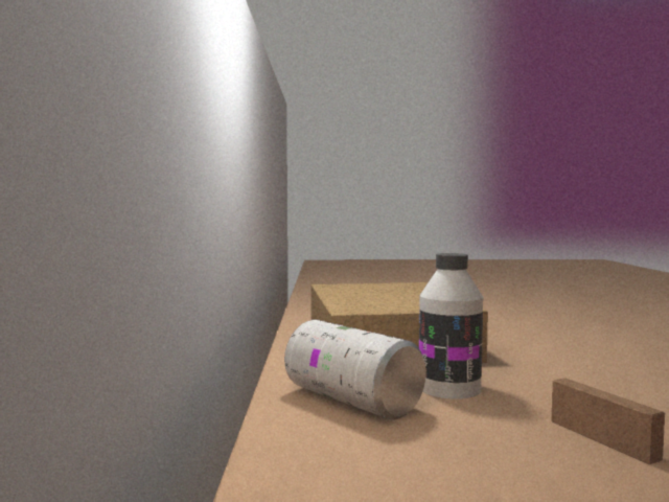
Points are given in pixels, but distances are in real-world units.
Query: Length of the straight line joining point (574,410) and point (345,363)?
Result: approximately 7.3 in
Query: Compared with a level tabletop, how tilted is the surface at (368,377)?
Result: approximately 77 degrees
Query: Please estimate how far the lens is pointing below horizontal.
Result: approximately 5 degrees
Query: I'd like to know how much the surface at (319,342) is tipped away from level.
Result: approximately 47 degrees
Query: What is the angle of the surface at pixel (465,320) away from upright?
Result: approximately 0 degrees
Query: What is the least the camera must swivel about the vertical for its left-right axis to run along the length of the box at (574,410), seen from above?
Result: approximately 64 degrees
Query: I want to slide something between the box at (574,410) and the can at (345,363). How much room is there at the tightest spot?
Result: approximately 4.0 in
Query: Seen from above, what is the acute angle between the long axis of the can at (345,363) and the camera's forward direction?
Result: approximately 43 degrees
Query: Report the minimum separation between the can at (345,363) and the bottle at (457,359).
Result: approximately 1.2 in
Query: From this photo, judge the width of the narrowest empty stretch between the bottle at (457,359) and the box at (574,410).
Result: approximately 3.1 in
